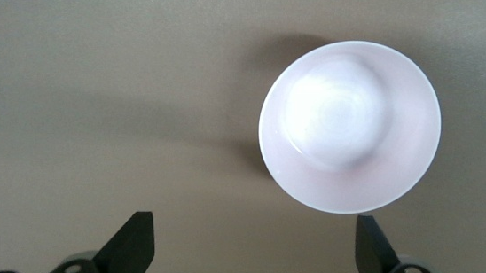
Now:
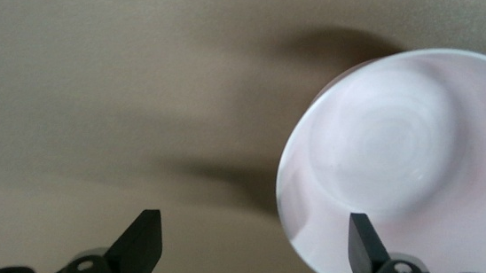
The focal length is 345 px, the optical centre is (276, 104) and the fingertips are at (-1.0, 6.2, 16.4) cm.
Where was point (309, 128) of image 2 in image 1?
[282, 107]
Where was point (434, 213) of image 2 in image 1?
[373, 163]
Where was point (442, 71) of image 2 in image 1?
[368, 60]
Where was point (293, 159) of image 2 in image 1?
[273, 128]
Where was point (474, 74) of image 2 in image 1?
[387, 61]
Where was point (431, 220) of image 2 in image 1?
[371, 168]
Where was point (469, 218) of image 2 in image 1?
[395, 164]
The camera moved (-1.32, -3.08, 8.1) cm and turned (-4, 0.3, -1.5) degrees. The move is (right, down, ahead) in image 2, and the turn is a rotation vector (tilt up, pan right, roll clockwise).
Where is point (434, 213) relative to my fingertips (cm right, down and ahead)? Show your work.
Same point in image 1: (373, 163)
Lens distortion: small
Without the rotation = (373, 163) rotated by (4, -0.3, 1.5) degrees = (369, 141)
Disparity in y = 141 - 213 = -72 px
Pixels from centre = 141 - 104 = 37 px
Depth = (focal length * move down - pixels from centre * move ahead) / disparity = (345 * (-3.08) - 37 * 8.1) / (-72) = (-1062.6 - 299.7) / (-72) = -1362.3 / (-72) = 18.9 cm
Right of the camera = (x - centre x) * depth / focal length = (434 - 276) * 18.9 / 345 = 8.7 cm
Down from the camera = (y - centre y) * depth / focal length = (213 - 104) * 18.9 / 345 = 6.0 cm
From the fingertips = (right, down, depth) - fingertips = (8.7, 6.0, 18.9) - (-1.0, 6.2, 16.4) = (9.7, -0.2, 2.5) cm
Between the fingers? no
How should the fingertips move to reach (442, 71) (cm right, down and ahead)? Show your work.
Same point in image 1: (368, 60)
Lens distortion: small
Without the rotation = (368, 60) rotated by (4, -0.3, 1.5) degrees = (369, 38)
Disparity in x = 369 - 442 = -73 px
Pixels from centre = 369 - 276 = 93 px
Depth = (focal length * move right - pixels from centre * move ahead) / disparity = (345 * (-1.32) - 93 * 8.1) / (-73) = (-455.4 - 753.3) / (-73) = -1208.7 / (-73) = 16.6 cm
Right of the camera = (x - centre x) * depth / focal length = (442 - 276) * 16.6 / 345 = 8.0 cm
Down from the camera = (y - centre y) * depth / focal length = (71 - 104) * 16.6 / 345 = -1.6 cm
From the fingertips = (right, down, depth) - fingertips = (8.0, -1.6, 16.6) - (-1.0, 6.2, 16.4) = (9.0, -7.8, 0.2) cm
Between the fingers? no
